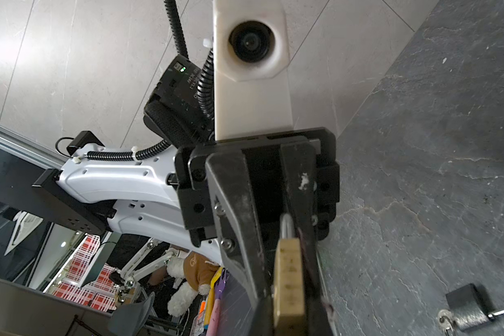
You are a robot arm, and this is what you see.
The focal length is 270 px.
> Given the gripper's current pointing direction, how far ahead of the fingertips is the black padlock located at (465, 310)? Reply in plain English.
Along the gripper's pointing direction, the black padlock located at (465, 310) lies ahead of the fingertips by 101 mm.
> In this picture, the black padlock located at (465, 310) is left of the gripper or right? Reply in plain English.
Relative to the gripper, the black padlock located at (465, 310) is on the right.
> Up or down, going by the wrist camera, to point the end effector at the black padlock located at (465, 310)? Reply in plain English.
To line up on the black padlock located at (465, 310), the camera view shows the gripper should go down.
